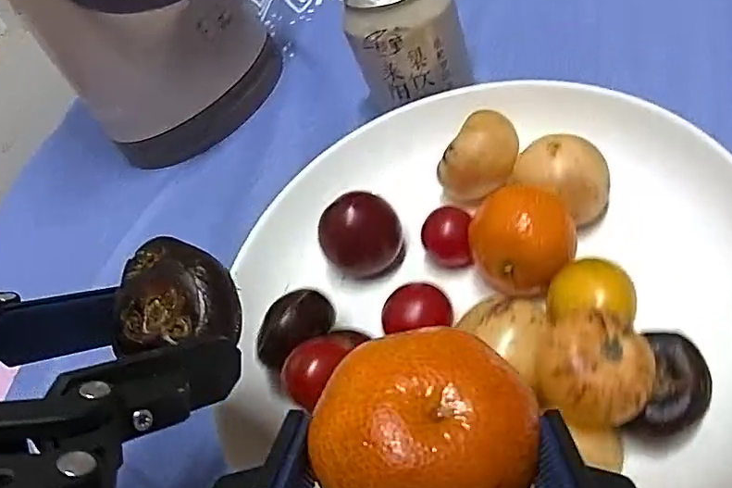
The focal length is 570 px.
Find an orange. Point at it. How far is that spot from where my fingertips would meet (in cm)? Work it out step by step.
Where the fingertips would meet: at (426, 441), depth ≈ 12.9 cm
Orange: at (422, 433), depth ≈ 10.1 cm
Forward = object depth − fingertip depth = 10.1 − 12.9 = -2.8 cm
Right of the fingertips ≈ -0.1 cm
Down from the fingertips ≈ -1.0 cm
Distance = √(forward² + right² + down²) = √((-2.8)² + (-0.1)² + (-1.0)²) = 3.0 cm
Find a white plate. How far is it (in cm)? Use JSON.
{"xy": [705, 249], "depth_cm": 23.7}
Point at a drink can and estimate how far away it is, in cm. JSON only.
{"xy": [402, 23], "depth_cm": 27.8}
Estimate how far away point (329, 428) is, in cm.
10.7
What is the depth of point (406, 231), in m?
0.291
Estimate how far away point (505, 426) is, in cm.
10.5
